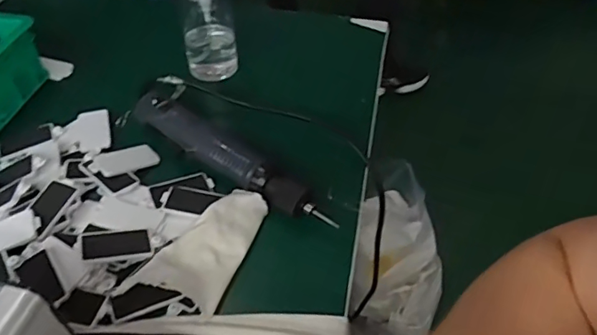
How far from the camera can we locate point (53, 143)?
538mm

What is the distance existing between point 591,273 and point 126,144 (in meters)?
0.447

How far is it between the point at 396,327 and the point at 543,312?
72.8 centimetres

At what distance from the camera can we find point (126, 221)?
1.554 ft

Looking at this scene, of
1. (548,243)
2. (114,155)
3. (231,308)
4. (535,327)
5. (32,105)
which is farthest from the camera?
(32,105)

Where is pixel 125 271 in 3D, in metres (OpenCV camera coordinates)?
(-0.154, 0.092, 0.444)

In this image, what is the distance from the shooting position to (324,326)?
404mm

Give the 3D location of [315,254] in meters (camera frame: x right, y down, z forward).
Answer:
(0.015, 0.078, 0.447)

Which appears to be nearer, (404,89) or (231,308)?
(231,308)

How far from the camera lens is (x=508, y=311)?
0.327 m

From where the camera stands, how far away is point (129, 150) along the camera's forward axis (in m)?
0.529

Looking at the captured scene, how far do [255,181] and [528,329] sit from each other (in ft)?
0.862

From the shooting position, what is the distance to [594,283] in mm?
319

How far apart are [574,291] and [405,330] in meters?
0.737

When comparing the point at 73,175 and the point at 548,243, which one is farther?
the point at 73,175

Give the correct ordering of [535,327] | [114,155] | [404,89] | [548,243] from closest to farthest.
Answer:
1. [535,327]
2. [548,243]
3. [114,155]
4. [404,89]

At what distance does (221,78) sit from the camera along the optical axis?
2.095 feet

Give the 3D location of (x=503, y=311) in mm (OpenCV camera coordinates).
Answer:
(135, 95, 327)

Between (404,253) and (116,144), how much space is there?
22.46 inches

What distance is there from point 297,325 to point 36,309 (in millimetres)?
200

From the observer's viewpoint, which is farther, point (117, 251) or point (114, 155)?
point (114, 155)

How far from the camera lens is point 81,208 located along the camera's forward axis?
47.8cm

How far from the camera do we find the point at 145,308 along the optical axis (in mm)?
412
